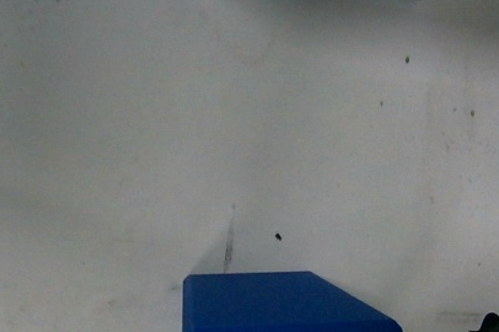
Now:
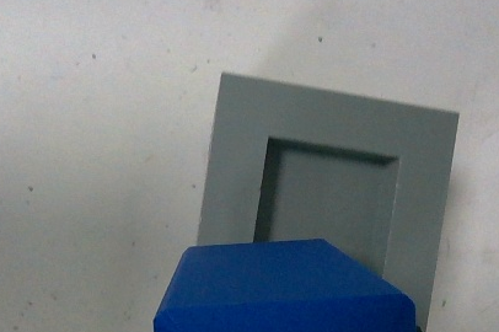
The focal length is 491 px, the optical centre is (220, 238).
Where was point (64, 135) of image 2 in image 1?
out of view
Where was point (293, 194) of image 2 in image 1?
out of view
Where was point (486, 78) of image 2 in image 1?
out of view
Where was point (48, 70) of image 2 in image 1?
out of view
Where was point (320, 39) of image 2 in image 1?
out of view
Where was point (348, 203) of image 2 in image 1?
out of view
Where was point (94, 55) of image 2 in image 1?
out of view
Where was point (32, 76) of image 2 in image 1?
out of view
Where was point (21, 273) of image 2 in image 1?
out of view
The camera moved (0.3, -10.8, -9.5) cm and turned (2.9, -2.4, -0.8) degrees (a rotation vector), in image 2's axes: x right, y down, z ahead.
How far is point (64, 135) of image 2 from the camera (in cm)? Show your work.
Match in image 1: out of view, so can't triangulate
Depth ≈ 24.4 cm
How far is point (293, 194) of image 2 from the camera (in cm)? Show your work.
Match in image 1: out of view, so can't triangulate
Depth ≈ 18.7 cm
